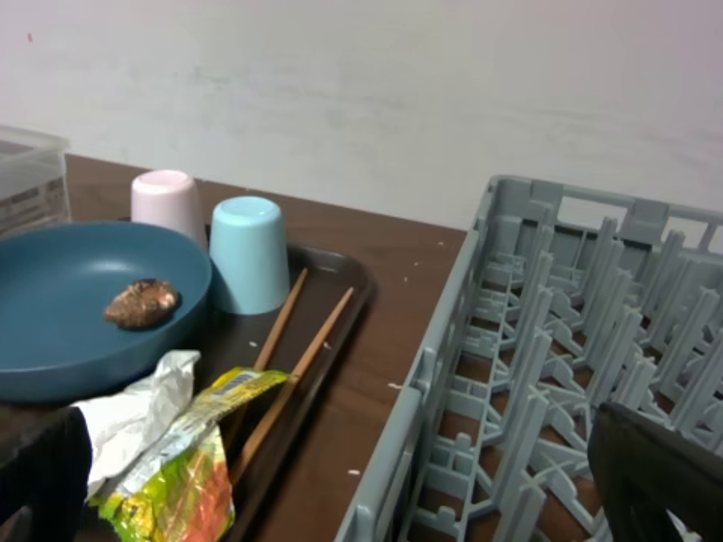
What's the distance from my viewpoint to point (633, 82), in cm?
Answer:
Roughly 50.4 cm from the viewpoint.
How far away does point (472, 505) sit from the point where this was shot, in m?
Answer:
0.272 m from the camera.
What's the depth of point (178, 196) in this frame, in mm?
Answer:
Approximately 433 mm.
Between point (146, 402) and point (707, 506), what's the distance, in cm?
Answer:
Around 26.3 cm, point to point.
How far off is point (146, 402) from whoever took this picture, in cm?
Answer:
It's roughly 26.8 cm from the lens.
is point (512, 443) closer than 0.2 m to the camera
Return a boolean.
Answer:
False
